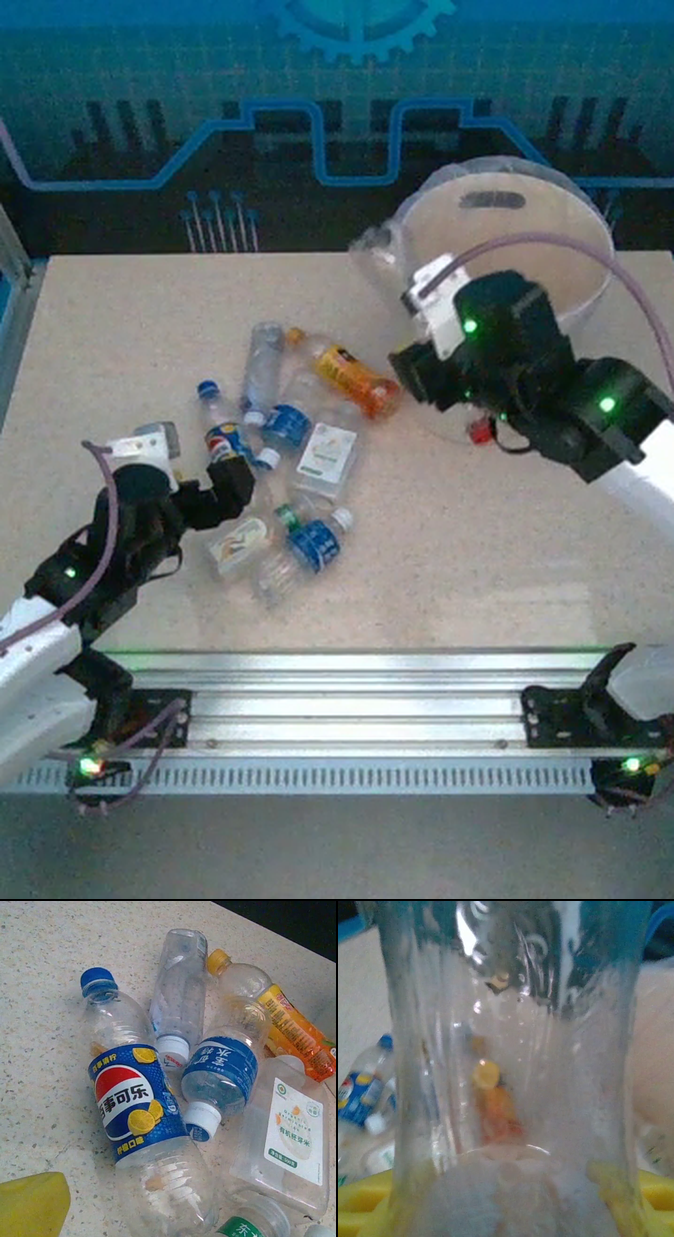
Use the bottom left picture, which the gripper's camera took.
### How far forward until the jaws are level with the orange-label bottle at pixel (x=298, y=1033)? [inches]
10.4

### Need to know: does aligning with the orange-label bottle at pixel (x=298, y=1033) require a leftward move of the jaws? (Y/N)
N

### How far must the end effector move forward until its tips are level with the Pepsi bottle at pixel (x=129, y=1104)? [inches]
3.9

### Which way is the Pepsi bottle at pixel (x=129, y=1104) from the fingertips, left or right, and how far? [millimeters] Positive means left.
56

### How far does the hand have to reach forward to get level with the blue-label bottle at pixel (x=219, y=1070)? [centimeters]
15.3

